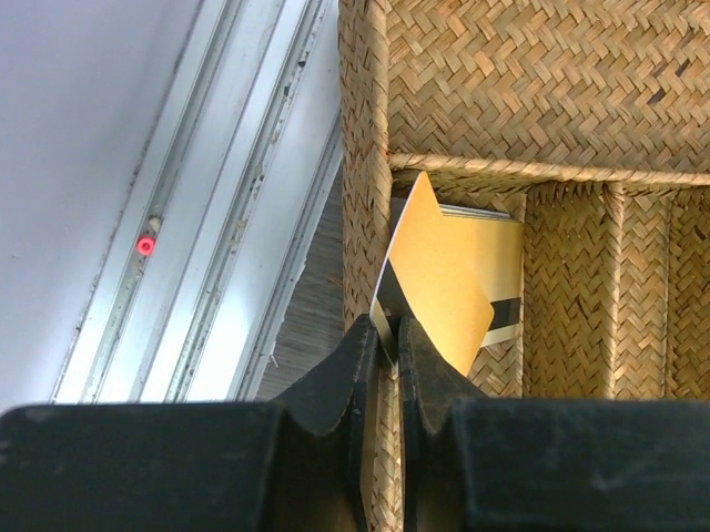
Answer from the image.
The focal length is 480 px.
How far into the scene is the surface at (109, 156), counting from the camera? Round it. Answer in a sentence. In camera coordinates, the surface at (109, 156) has a depth of 23 cm.
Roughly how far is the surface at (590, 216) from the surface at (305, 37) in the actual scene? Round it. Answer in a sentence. Taking depth into account, the surface at (590, 216) and the surface at (305, 37) are 15 cm apart.
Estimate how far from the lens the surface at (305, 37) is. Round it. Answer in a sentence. Along the camera's viewing axis, the surface at (305, 37) is 22 cm out.
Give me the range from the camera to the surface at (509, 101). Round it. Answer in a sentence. The camera sees the surface at (509, 101) at a depth of 21 cm.
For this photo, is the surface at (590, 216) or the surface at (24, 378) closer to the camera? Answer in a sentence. Comparing how far the surface at (590, 216) and the surface at (24, 378) are from the camera, the nearer is the surface at (590, 216).
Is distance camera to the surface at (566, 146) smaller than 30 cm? Yes.
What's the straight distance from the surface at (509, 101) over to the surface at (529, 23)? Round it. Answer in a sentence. The segment joining the surface at (509, 101) and the surface at (529, 23) has a length of 4 cm.
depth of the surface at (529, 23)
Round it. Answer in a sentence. The camera's distance to the surface at (529, 23) comes out to 21 cm.
